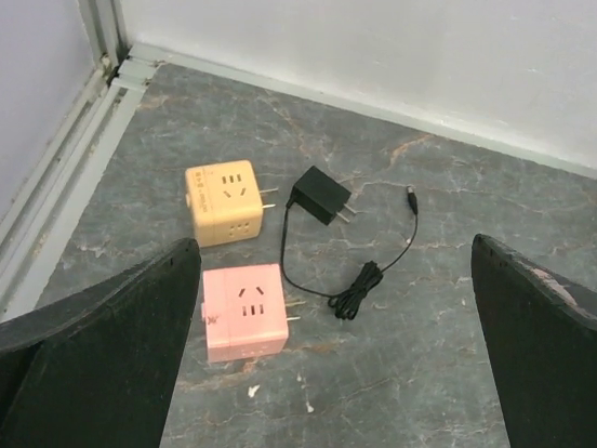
Input: If I crop a thin strip at a time from the right side, which of the loose black charger or the yellow cube socket seen at (223, 202) stays in the picture longer?
Output: The yellow cube socket
Input: Copying the photo's arrangement of the yellow cube socket seen at (223, 202) and the loose black charger onto a shelf, which side would the loose black charger occupy, left or right?
Output: Right
Input: Taking image rows numbered from the top, is the row of the pink cube socket seen at (246, 307) minus the row of the loose black charger negative or positive?
Output: Positive
